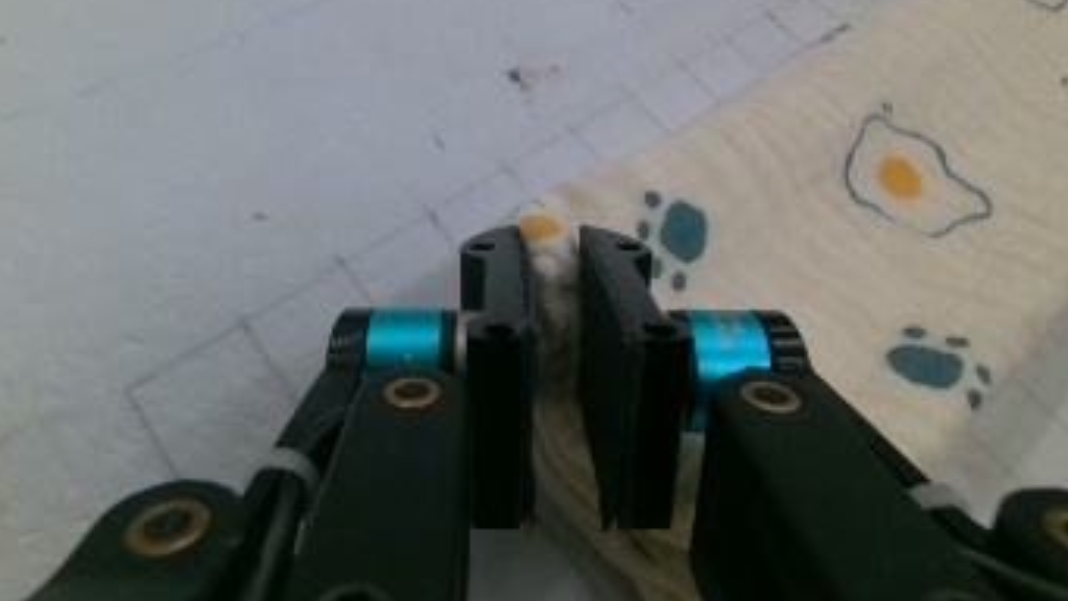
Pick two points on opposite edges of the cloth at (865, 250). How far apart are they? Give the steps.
Physical size ≈ 7.5 cm
Edge pixels: (763, 83), (969, 420)
Size in pixels = √((969 - 763)² + (420 - 83)²) = 395 px
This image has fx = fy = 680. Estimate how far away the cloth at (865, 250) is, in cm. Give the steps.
Distance = focal length × physical size / size in pixels = 680 × 7.5 / 395 = 12.9 cm
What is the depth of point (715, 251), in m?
0.115
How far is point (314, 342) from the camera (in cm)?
11.5
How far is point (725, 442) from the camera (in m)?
0.068
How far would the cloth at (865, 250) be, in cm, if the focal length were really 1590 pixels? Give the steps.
Distance = focal length × physical size / size in pixels = 1590 × 7.5 / 395 = 30.2 cm
